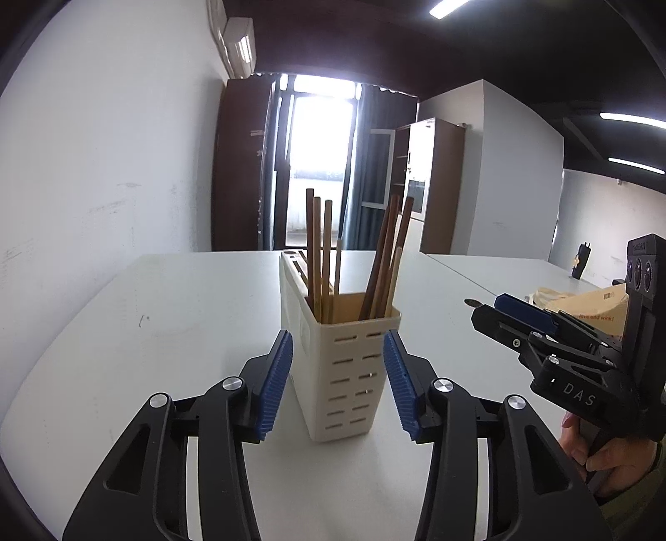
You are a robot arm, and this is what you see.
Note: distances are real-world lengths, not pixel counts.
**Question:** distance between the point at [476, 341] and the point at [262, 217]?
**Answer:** about 237 centimetres

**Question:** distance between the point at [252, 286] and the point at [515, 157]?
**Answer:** about 252 centimetres

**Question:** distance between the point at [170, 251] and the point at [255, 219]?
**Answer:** about 97 centimetres

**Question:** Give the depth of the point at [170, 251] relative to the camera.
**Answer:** about 107 centimetres

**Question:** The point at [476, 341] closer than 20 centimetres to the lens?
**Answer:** no

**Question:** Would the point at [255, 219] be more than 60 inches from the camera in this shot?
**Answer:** yes

